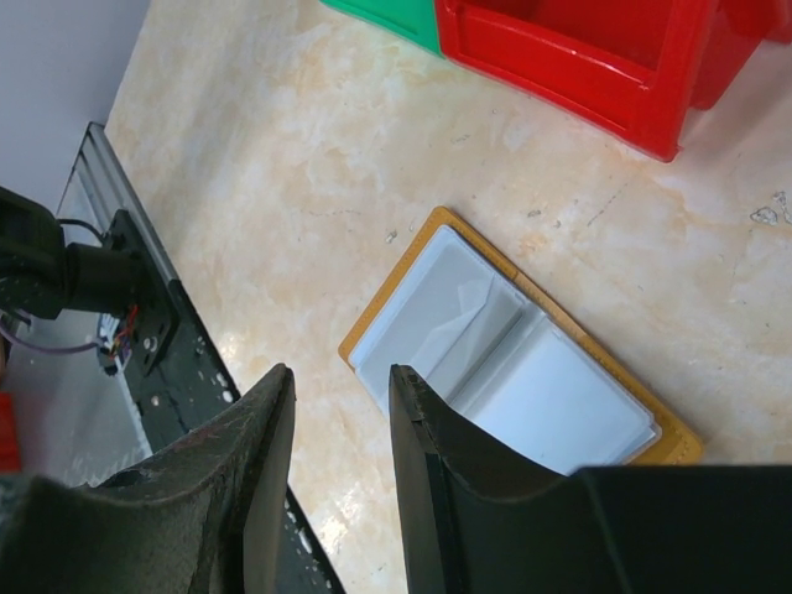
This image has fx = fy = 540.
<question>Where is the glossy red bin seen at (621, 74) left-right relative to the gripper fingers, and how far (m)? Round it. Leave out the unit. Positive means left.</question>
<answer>-0.09</answer>
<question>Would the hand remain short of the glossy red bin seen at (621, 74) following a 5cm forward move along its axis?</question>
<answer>yes</answer>
